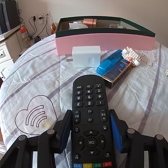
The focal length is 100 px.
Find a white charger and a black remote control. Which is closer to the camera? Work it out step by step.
White charger: pixel (86, 58), depth: about 16.9 cm
Black remote control: pixel (90, 126), depth: about 9.9 cm
Depths: 9.9 < 16.9
Closer to the camera: black remote control
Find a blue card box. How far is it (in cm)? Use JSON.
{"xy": [115, 75], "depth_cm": 15.0}
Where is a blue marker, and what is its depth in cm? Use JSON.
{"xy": [109, 62], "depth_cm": 17.2}
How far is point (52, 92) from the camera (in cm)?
14.0
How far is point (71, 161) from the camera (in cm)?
7.5
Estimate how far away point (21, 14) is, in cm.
78.3
